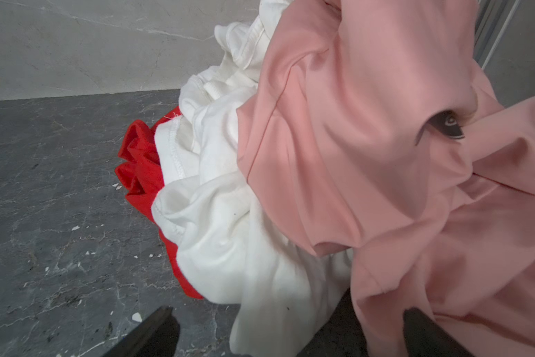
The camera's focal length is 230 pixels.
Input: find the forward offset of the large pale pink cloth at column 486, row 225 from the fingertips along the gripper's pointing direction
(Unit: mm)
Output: 59
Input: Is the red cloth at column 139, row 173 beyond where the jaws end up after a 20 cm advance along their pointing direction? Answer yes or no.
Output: No.
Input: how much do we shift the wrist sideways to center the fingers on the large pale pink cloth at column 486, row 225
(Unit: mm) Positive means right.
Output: 128
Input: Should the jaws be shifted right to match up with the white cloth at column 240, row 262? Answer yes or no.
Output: No.
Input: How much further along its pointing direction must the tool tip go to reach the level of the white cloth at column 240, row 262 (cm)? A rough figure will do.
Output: 4
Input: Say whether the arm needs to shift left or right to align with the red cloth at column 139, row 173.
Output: left
